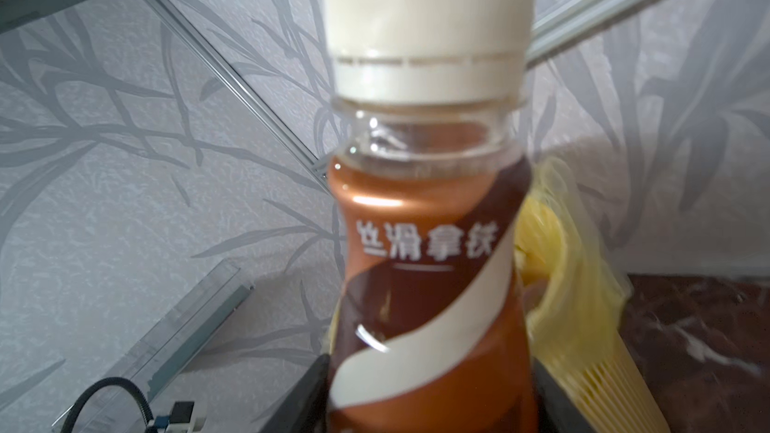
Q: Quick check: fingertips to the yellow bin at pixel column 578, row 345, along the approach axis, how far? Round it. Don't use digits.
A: Eight centimetres
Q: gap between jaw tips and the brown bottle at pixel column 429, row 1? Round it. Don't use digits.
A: Nine centimetres
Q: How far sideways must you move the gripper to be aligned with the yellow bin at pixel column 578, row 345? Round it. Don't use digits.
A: Right: eleven centimetres
